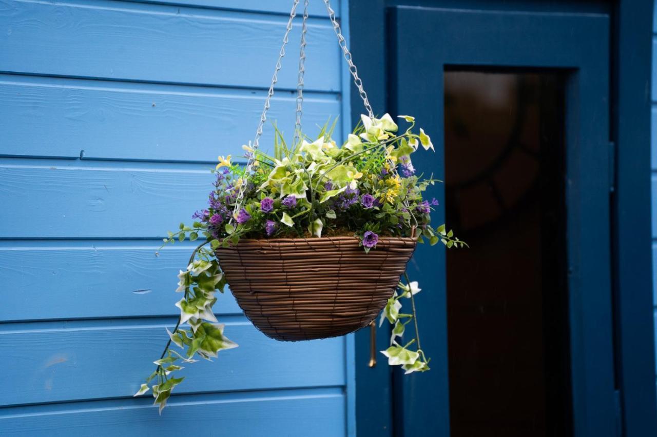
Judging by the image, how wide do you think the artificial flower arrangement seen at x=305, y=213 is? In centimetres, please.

41.3 cm

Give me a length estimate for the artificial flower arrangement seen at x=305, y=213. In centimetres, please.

58.2 cm

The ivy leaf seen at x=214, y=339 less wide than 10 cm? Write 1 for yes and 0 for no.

1

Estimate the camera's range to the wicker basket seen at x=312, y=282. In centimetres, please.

136.3 cm

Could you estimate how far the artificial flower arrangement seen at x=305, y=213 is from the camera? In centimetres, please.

138.6 cm

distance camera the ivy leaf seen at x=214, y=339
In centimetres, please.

151.9 cm

